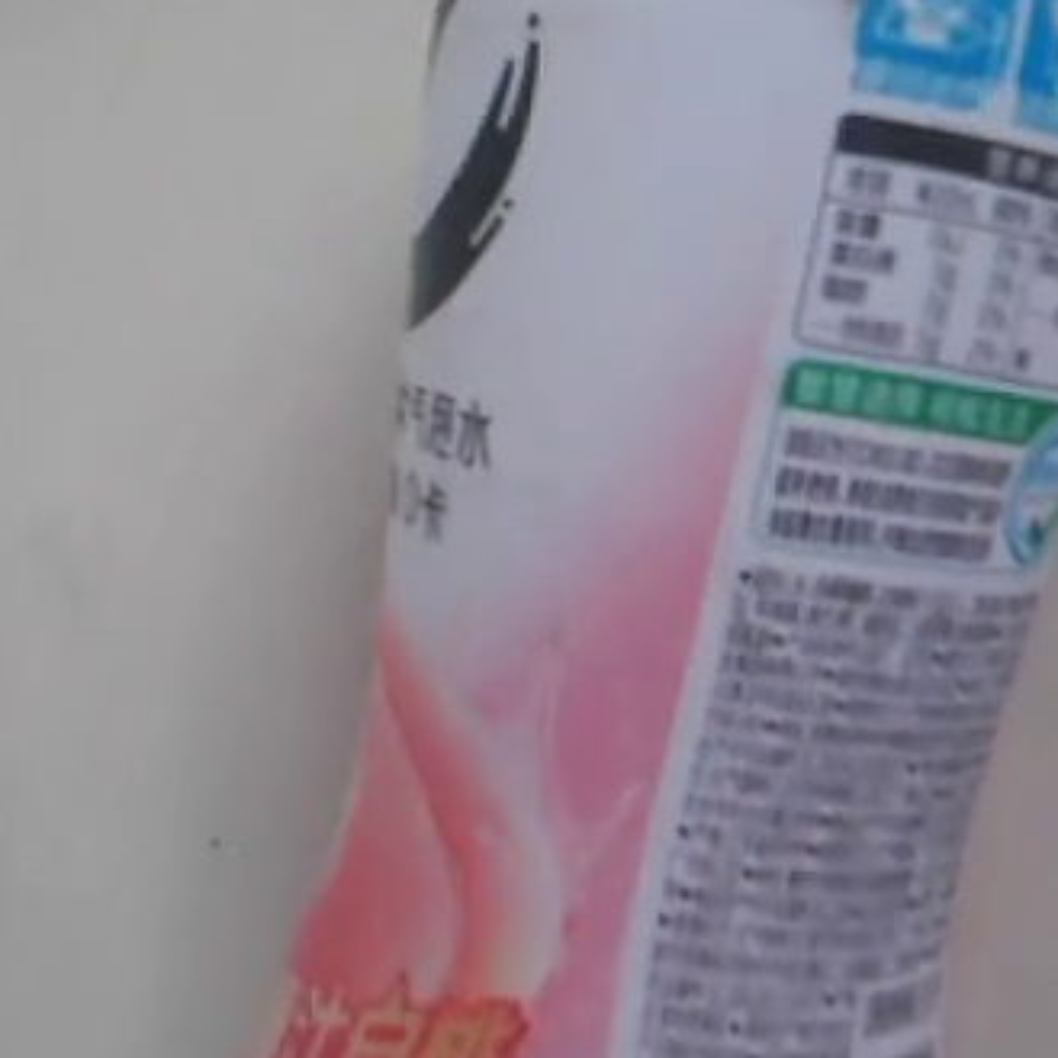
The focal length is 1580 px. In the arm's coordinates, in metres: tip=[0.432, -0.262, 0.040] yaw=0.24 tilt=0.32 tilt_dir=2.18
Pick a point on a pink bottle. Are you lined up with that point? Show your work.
Pink bottle: pixel (680, 509)
Where the gripper would land: (629, 821)
Offset right in the image ≈ 0.004 m
Offset up in the image ≈ 0.025 m
Image right, in the arm's axes = (cos(yaw), sin(yaw)) = (cos(0.24), sin(0.24)) = (0.971, 0.238)
Image up, in the arm's axes = (-sin(yaw), cos(yaw)) = (-0.238, 0.971)
Move = offset right * image right + offset up * image up = 0.004 * (0.971, 0.238) + 0.025 * (-0.238, 0.971) = (-0.002, 0.025) m
New position = tip + move = (0.432, -0.262) + (-0.002, 0.025) = (0.430, -0.237) m
Distance to move = sqrt((-0.002)^2 + 0.025^2) = 0.025 m
Lined up (within 0.02 m)? 0.025 >= 0.02, so no
